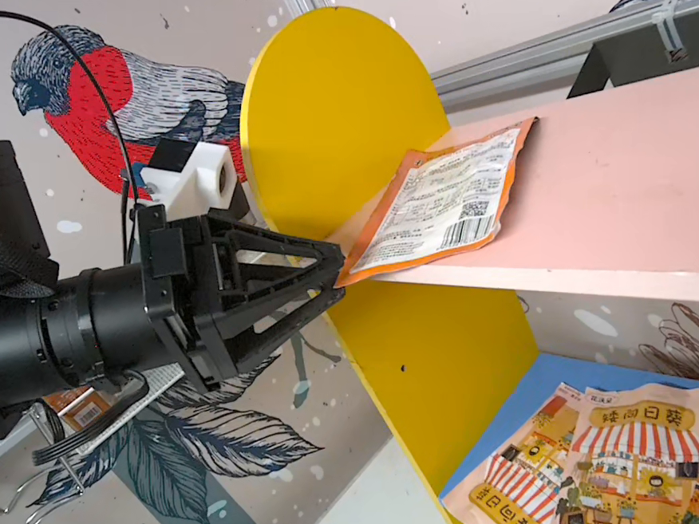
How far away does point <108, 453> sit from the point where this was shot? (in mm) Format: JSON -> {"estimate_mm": 678}
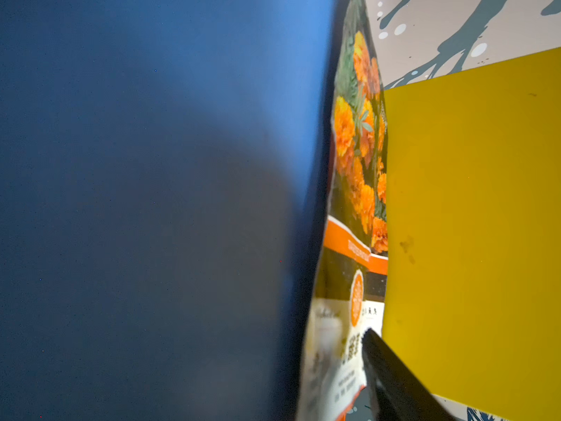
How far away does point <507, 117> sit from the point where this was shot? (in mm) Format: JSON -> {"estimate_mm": 151}
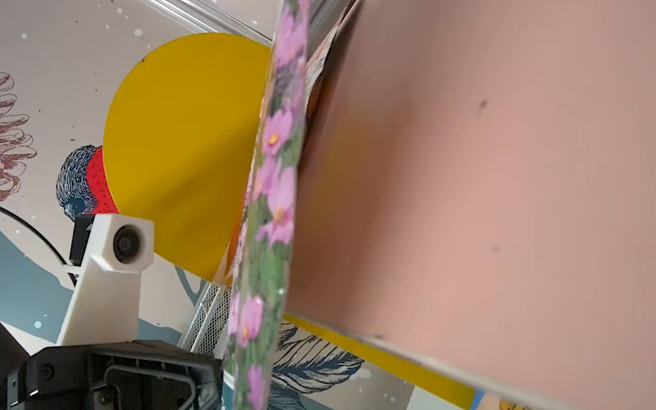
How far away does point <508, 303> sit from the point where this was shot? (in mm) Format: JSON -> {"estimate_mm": 56}
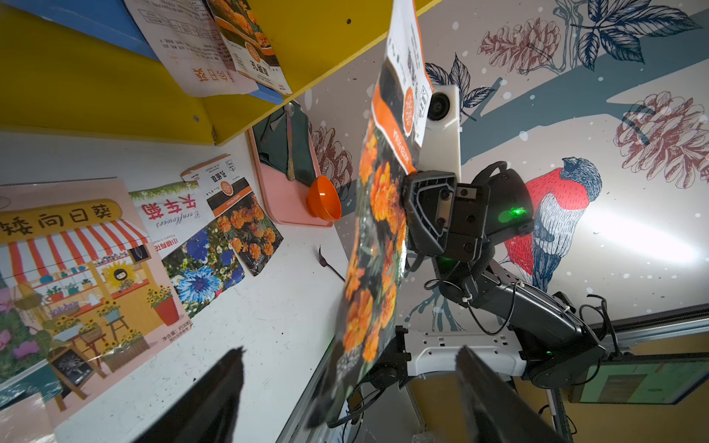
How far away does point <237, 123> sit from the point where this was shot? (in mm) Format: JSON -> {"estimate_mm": 398}
